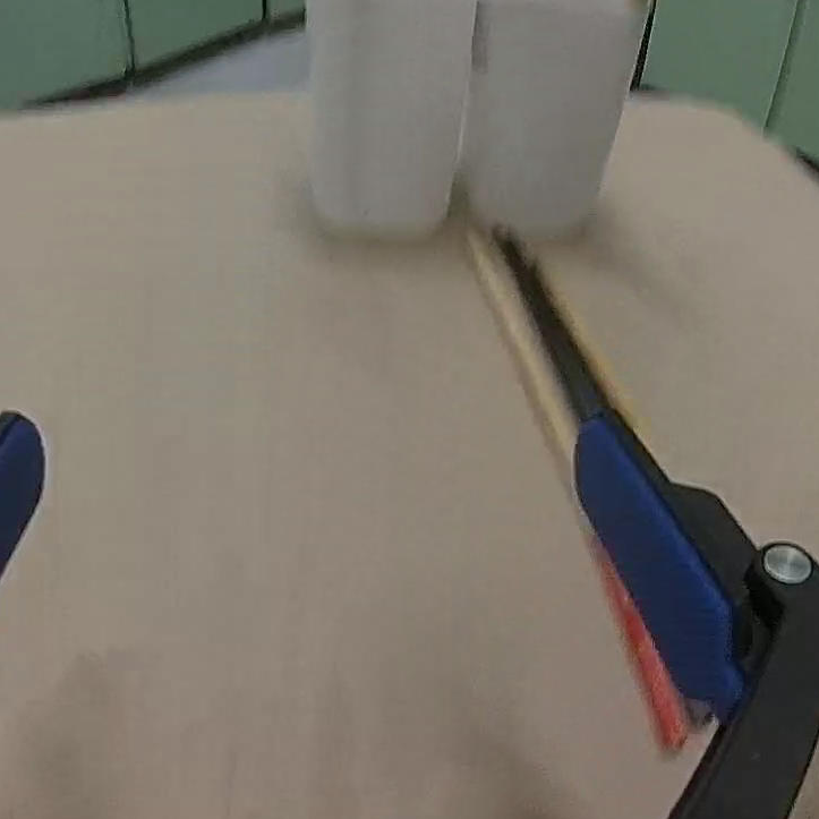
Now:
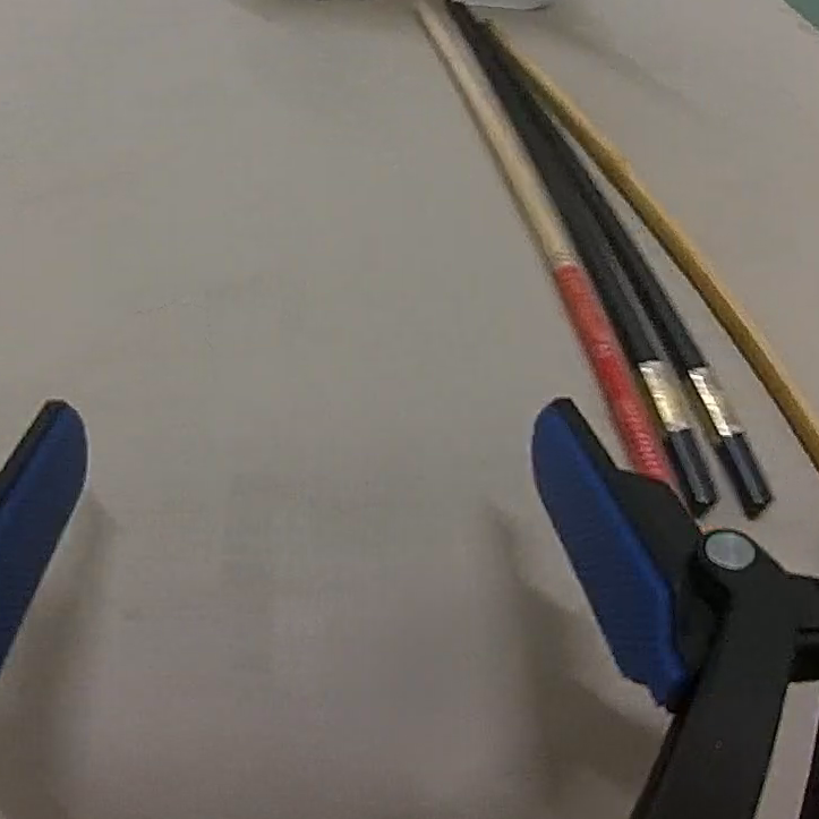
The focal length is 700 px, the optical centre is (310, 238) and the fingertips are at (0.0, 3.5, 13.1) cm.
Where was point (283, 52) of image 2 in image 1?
[341, 304]
